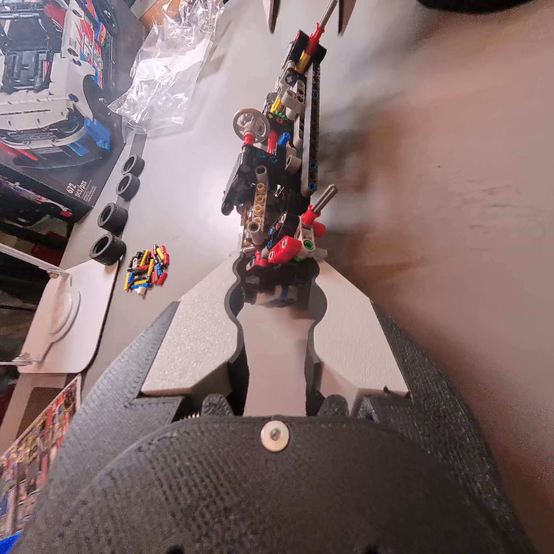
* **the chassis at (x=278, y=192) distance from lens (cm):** 14.6
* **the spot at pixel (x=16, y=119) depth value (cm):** 35.7
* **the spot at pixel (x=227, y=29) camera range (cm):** 41.1
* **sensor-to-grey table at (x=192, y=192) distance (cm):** 30.5
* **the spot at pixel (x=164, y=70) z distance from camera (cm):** 41.1
